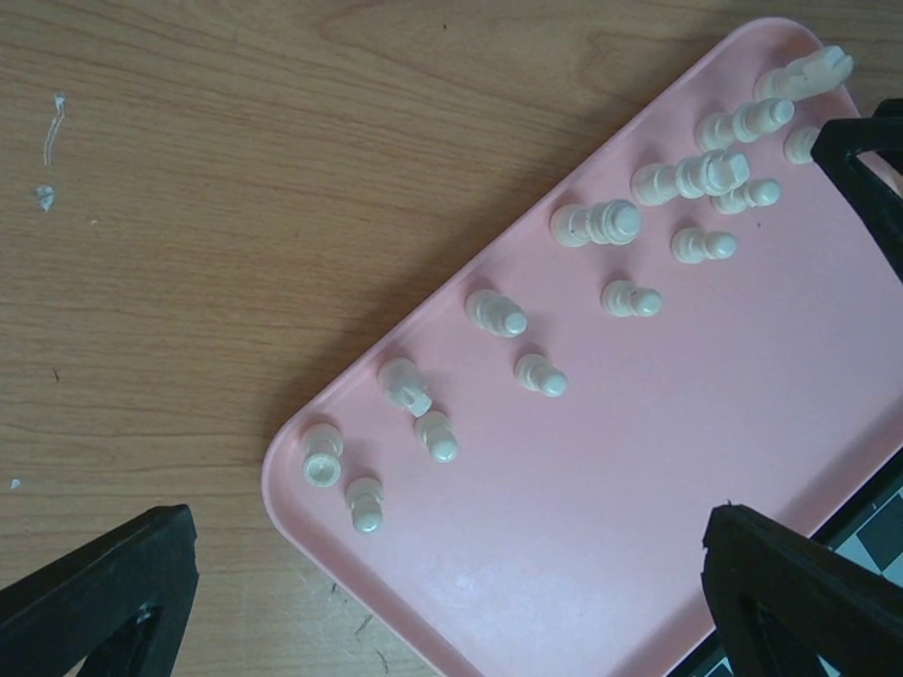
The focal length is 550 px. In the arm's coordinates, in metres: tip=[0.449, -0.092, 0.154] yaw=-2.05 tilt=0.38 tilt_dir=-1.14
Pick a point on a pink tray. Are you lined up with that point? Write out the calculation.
Pink tray: pixel (541, 553)
Where the gripper would land: (370, 383)
Error right in the image ≈ 0.078 m
Error up in the image ≈ -0.086 m
Image right, in the arm's axes = (cos(yaw), sin(yaw)) = (cos(-2.05), sin(-2.05)) = (-0.461, -0.887)
Image up, in the arm's axes = (-sin(yaw), cos(yaw)) = (0.887, -0.461)
Move = error right × image right + error up × image up = 0.078 × (-0.461, -0.887) + (-0.086) × (0.887, -0.461) = (-0.112, -0.030) m
Target = tip + move = (0.449, -0.092) + (-0.112, -0.030) = (0.337, -0.122) m
Length of the move = √((-0.112)² + (-0.030)²) = 0.116 m
Lined up (within 0.02 m)? 0.116 ≥ 0.02, so no
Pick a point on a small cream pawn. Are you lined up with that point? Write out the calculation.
Small cream pawn: pixel (694, 246)
Where the gripper would land: (370, 383)
Error right in the image ≈ 0.139 m
Error up in the image ≈ 0.055 m
Image right, in the arm's axes = (cos(yaw), sin(yaw)) = (cos(-2.05), sin(-2.05)) = (-0.461, -0.887)
Image up, in the arm's axes = (-sin(yaw), cos(yaw)) = (0.887, -0.461)
Move = error right × image right + error up × image up = 0.139 × (-0.461, -0.887) + 0.055 × (0.887, -0.461) = (-0.015, -0.149) m
Target = tip + move = (0.449, -0.092) + (-0.015, -0.149) = (0.434, -0.241) m
Length of the move = √((-0.015)² + (-0.149)²) = 0.150 m
Lined up (within 0.02 m)? 0.150 ≥ 0.02, so no
